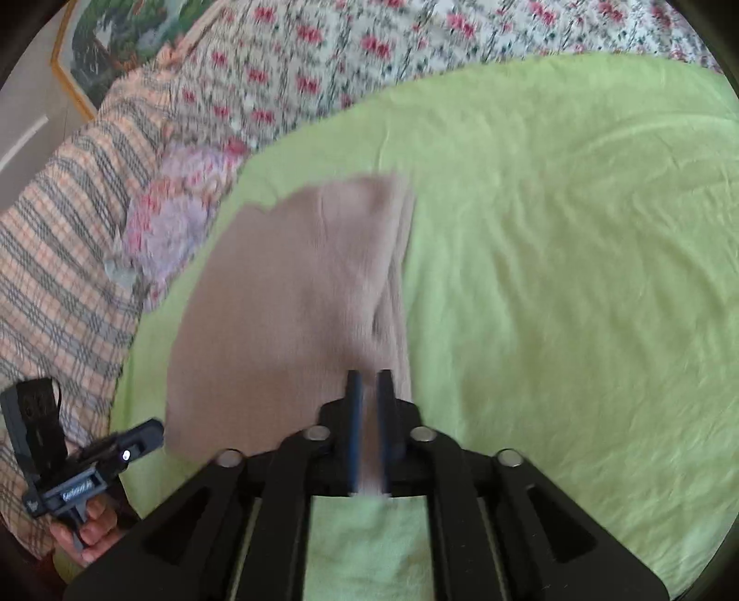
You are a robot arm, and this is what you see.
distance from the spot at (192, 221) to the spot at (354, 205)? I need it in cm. 47.2 cm.
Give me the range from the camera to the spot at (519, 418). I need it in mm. 120 mm.
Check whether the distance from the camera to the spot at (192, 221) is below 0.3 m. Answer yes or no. No.
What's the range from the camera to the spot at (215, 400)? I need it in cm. 16.8 cm.
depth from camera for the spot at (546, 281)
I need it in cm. 15.2 cm.
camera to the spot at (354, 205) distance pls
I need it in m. 0.223 m.
